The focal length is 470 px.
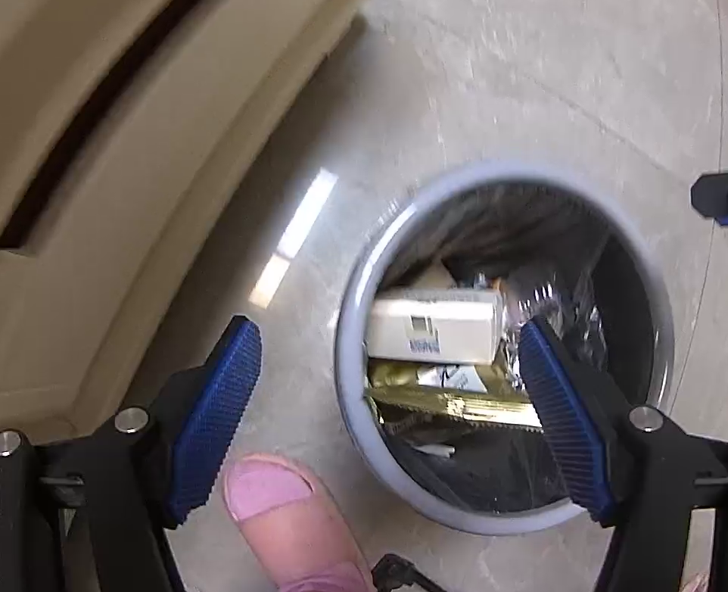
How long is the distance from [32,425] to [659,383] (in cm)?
45.7

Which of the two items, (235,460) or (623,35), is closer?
(235,460)

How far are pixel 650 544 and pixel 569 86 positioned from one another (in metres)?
0.695

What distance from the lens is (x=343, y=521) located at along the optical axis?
46.3cm

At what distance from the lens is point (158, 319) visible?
407 millimetres

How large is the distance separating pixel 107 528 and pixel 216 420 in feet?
0.125

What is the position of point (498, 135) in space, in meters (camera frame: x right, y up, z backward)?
(0.174, 0.205, -0.561)

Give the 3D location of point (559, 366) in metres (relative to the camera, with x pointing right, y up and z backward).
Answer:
(0.040, -0.016, -0.090)

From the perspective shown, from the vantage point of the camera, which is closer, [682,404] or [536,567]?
[536,567]

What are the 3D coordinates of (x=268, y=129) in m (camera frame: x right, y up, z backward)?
(-0.098, 0.164, -0.441)

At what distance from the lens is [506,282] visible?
0.370 m

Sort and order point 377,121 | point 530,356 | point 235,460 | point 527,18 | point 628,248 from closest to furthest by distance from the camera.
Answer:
point 530,356 → point 628,248 → point 235,460 → point 377,121 → point 527,18

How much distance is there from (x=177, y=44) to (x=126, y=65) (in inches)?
1.39

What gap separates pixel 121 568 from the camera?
4.9 centimetres

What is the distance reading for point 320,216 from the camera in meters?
0.513

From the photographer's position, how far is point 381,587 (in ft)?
1.492

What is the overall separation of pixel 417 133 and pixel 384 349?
324mm

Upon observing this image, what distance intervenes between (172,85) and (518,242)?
283 mm

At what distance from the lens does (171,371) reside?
1.548ft

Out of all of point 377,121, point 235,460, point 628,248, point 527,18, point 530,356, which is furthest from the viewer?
point 527,18

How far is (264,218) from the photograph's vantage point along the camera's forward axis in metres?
0.503

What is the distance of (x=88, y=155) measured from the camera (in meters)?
0.210
